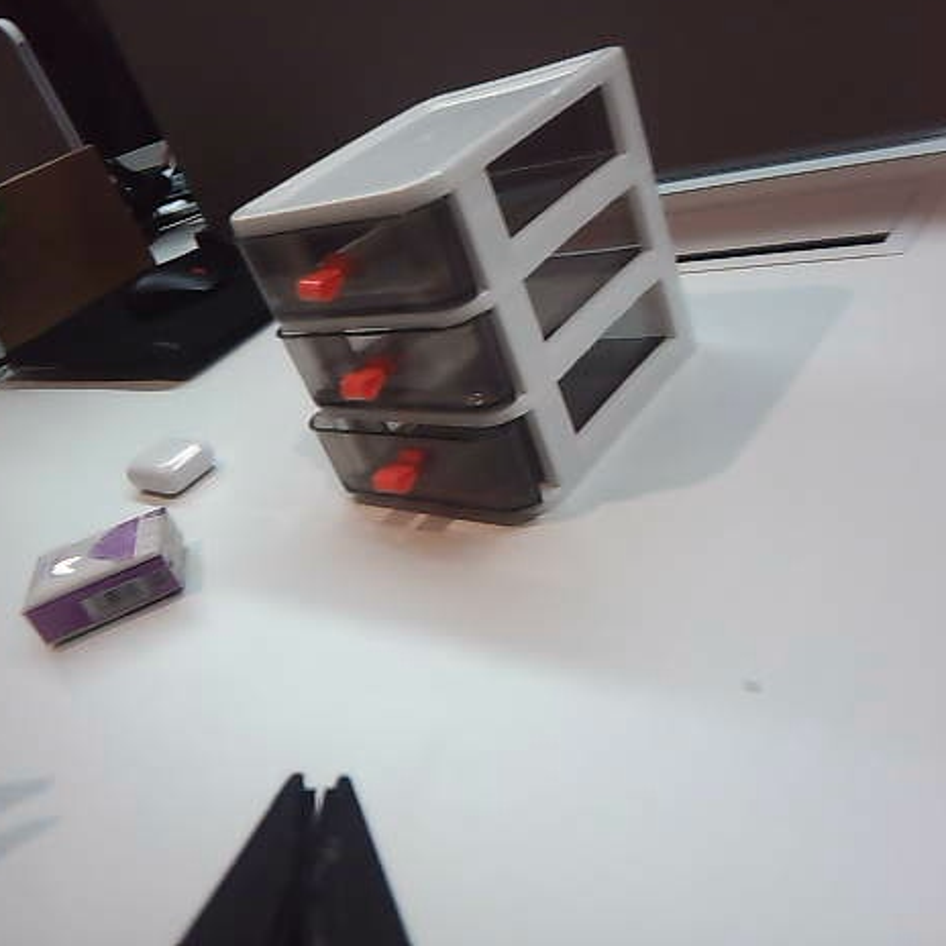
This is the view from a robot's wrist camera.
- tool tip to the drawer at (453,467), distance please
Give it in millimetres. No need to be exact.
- roughly 325 mm
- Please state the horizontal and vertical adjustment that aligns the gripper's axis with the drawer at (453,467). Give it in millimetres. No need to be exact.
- right by 23 mm; down by 142 mm
